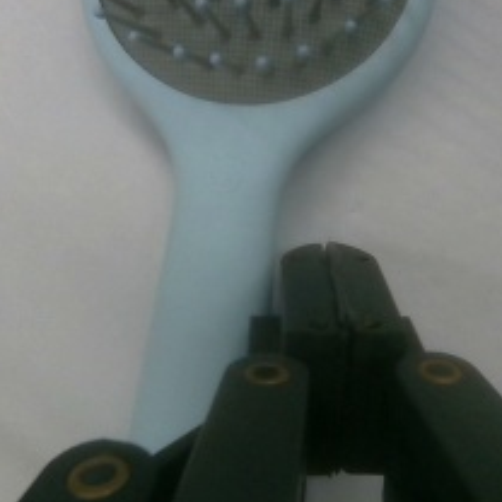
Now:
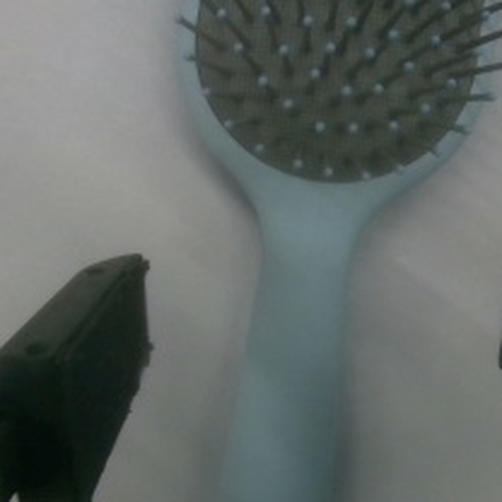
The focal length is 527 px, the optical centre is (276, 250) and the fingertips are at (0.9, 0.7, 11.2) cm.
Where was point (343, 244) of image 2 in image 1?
[265, 177]
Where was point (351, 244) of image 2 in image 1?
[274, 179]
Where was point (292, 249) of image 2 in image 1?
[201, 186]
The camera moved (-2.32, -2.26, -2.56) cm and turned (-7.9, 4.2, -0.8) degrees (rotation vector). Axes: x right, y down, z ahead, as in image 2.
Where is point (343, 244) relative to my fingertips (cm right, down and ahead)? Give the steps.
In image 1: (265, 177)
Lens distortion: small
Corrected for the turn = (265, 177) rotated by (7.9, -4.2, 0.8) degrees = (227, 100)
Disparity in y = 100 − 244 = -144 px
Pixels from centre = 100 − 250 = -150 px
Depth = (focal length × move down − pixels from centre × move ahead) ÷ disparity = (527 × (-2.26) − (-150) × (-2.56)) ÷ (-144) = (-1191.02 − 384) ÷ (-144) = -1575.02 ÷ (-144) = 10.9 cm
Right of the camera = (x − centre x) × depth ÷ focal length = (343 − 276) × 10.9 ÷ 527 = 1.4 cm
Down from the camera = (y − centre y) × depth ÷ focal length = (244 − 250) × 10.9 ÷ 527 = -0.1 cm
Offset = (right, down, depth) − fingertips = (1.4, -0.1, 10.9) − (0.9, 0.7, 11.2) = (0.5, -0.8, -0.3) cm
If I closed now, would that point be between the fingertips? yes
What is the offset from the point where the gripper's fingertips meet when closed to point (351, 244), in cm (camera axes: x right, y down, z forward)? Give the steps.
In image 1: (274, 179)
Lens distortion: small
Corrected for the turn = (274, 179) rotated by (7.9, -4.2, 0.8) degrees = (236, 102)
Disparity in y = 102 − 244 = -142 px
Pixels from centre = 102 − 250 = -148 px
Depth = (focal length × move down − pixels from centre × move ahead) ÷ disparity = (527 × (-2.26) − (-148) × (-2.56)) ÷ (-142) = (-1191.02 − 378.88) ÷ (-142) = -1569.9 ÷ (-142) = 11.1 cm
Right of the camera = (x − centre x) × depth ÷ focal length = (351 − 276) × 11.1 ÷ 527 = 1.6 cm
Down from the camera = (y − centre y) × depth ÷ focal length = (244 − 250) × 11.1 ÷ 527 = -0.1 cm
Offset = (right, down, depth) − fingertips = (1.6, -0.1, 11.1) − (0.9, 0.7, 11.2) = (0.7, -0.8, -0.1) cm
If I closed now, would that point be between the fingertips? yes
